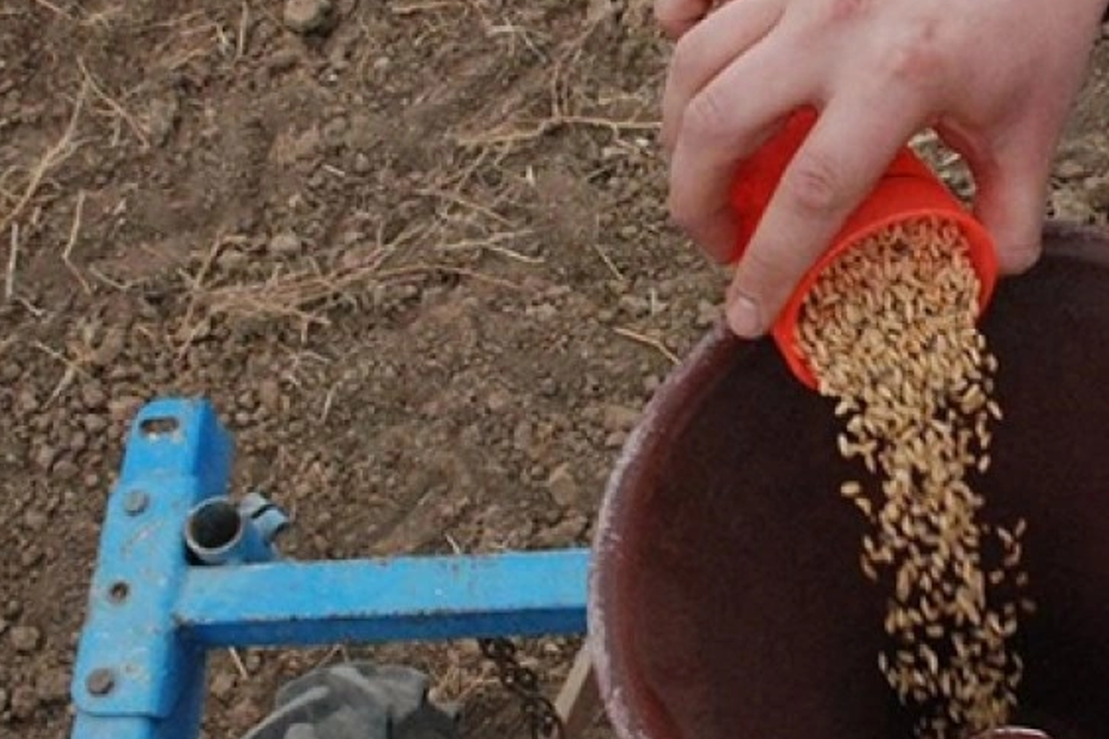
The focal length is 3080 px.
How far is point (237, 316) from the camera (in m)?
1.67
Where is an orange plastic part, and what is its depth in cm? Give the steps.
Pixel: (865, 219)
Opposite edges: (729, 207), (989, 233)
Span in pixels = √((989 - 729)² + (233 - 207)²) = 261 px
True span ≈ 8.1 cm
Distance = focal length × true span / span in pixels = 3080 × 8.1 / 261 = 95.6 cm
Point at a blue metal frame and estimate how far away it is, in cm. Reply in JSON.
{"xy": [524, 596], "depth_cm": 121.6}
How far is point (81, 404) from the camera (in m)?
1.65
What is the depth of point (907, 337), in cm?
97.6
